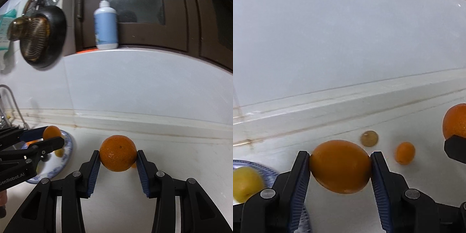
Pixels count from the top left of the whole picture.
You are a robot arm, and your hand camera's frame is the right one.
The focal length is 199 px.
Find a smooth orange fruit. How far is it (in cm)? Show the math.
Location: (341, 166)
Opposite edges: (340, 139), (340, 194)
Apparent size = 194 - 139 = 55 px
Real size ~ 3.0 cm
Distance = focal length * real size / apparent size = 199 * 3.0 / 55 = 10.9 cm
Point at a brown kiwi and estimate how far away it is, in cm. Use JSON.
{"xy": [369, 139], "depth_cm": 30.1}
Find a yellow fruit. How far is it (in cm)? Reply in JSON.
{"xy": [245, 183], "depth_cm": 19.7}
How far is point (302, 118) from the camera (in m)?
0.322
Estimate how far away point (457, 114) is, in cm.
13.8
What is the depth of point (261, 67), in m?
0.259
